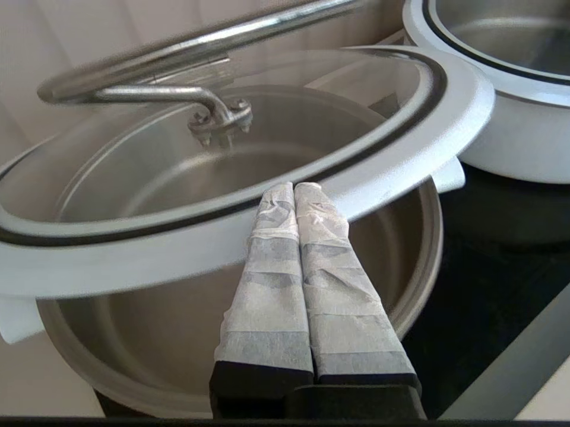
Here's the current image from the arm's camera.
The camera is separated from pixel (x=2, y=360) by 36 centimeters.
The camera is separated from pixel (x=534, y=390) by 32 centimeters.
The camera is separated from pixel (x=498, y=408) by 31 centimeters.
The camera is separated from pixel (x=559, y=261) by 38 centimeters.
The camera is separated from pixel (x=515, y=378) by 33 centimeters.
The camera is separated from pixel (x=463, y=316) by 36 centimeters.
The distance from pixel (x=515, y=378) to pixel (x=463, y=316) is 6 centimeters.
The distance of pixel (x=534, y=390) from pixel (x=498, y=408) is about 3 centimeters.
